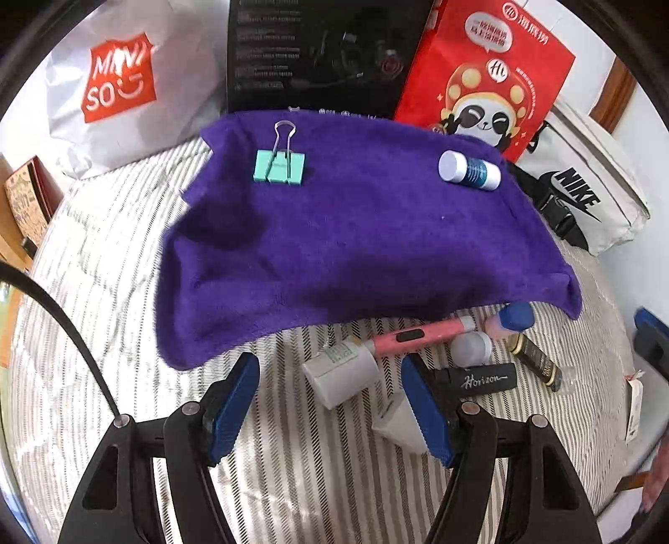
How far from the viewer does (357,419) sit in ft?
0.43

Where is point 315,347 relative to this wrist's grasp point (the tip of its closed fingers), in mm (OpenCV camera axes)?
(-8, -1, 18)

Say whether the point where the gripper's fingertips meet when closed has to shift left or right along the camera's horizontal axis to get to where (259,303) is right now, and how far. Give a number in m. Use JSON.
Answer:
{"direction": "left", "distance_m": 0.034}

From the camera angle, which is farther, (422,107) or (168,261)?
(422,107)

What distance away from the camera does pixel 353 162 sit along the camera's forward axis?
0.761 ft

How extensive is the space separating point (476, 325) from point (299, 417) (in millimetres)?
141

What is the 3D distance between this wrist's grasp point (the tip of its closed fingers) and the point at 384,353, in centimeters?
3.4

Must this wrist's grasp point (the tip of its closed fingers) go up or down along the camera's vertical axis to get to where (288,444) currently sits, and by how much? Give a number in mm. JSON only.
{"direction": "down", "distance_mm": 49}

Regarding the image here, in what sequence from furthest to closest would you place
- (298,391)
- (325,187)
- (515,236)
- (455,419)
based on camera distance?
(515,236), (325,187), (298,391), (455,419)

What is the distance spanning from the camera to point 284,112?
0.21m

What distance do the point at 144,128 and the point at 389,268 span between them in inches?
10.75

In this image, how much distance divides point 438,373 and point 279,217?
154 mm

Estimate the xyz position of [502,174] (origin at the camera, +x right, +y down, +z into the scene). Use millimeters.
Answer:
(222, -149, 250)

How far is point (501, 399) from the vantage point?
14.7cm

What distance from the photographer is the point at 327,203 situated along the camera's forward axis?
7.81 inches

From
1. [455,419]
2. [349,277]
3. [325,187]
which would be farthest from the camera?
[325,187]

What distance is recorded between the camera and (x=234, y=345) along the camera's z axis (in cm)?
13.9

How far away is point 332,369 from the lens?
0.389 ft

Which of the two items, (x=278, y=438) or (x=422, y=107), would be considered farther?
(x=422, y=107)

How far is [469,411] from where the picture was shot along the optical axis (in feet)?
0.22

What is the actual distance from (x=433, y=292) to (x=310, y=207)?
0.374 ft

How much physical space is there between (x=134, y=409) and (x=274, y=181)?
200 millimetres

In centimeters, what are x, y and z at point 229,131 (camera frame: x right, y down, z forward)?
(-9.1, -14.3, 18.6)

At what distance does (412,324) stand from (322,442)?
0.10 m

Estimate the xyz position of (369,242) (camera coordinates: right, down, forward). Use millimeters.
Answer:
(29, -35, 186)

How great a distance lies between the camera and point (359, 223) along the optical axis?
0.19m

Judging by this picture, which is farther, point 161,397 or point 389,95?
point 389,95
